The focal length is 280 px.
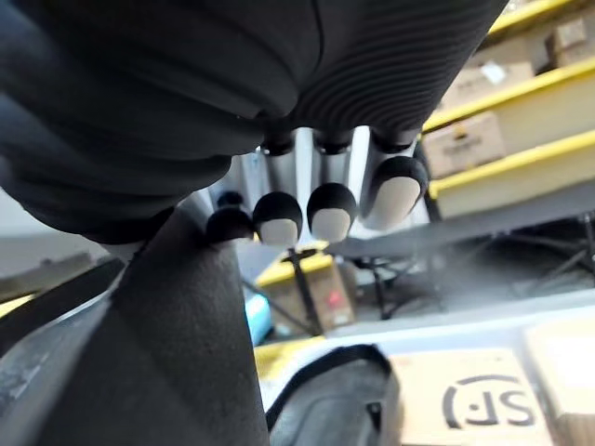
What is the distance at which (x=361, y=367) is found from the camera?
0.32 metres

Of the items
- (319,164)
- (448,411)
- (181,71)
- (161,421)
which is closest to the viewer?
(181,71)

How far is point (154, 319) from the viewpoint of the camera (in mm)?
71

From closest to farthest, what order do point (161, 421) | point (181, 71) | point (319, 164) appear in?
point (181, 71) < point (161, 421) < point (319, 164)

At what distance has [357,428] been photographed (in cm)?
24.0

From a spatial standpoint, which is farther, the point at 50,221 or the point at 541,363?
the point at 541,363

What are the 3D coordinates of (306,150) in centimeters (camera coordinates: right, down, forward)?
(0.6, -3.2, 10.8)

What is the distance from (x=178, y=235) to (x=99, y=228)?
0.02m

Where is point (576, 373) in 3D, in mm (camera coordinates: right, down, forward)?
(255, 122, 244)

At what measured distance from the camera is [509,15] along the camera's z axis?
1429 millimetres

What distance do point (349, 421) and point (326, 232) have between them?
21.6cm

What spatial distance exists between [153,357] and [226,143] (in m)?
0.06

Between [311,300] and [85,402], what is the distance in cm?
110.4

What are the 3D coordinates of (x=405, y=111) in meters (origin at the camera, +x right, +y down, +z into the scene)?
(0.034, -0.036, 0.083)

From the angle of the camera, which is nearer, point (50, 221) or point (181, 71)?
point (181, 71)

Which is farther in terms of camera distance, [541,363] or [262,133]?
[541,363]

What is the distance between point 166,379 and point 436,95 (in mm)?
107

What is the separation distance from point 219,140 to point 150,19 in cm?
2.6

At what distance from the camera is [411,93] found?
75mm

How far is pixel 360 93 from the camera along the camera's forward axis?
7.5cm

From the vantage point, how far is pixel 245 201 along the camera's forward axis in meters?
0.11

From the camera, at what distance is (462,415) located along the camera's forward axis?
0.809 feet

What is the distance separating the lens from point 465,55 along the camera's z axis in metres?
0.06
